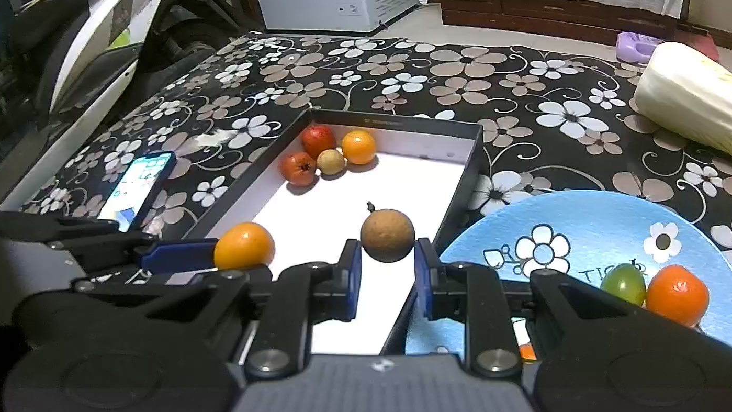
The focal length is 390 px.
<question>The phone and the blue flowered plate: which is further from the camera? Reply in plain English.</question>
<answer>Of the phone and the blue flowered plate, the camera is farther from the phone.</answer>
<question>Estimate how far from the lens the tangerine located at <246, 246> is. In cm, please. Reply in plain English.</question>
<answer>The tangerine located at <246, 246> lies at roughly 20.2 centimetres from the camera.</answer>
<question>Hey, how wide's the small brown round fruit located at <388, 234> (cm)? Reply in plain English.</question>
<answer>The real width of the small brown round fruit located at <388, 234> is roughly 2.1 centimetres.</answer>
<question>Which is nearer in depth, the green tomato or the small brown round fruit located at <388, 234>? Reply in plain English.</question>
<answer>Comparing the green tomato and the small brown round fruit located at <388, 234>, the smaller distance from the camera belongs to the small brown round fruit.</answer>
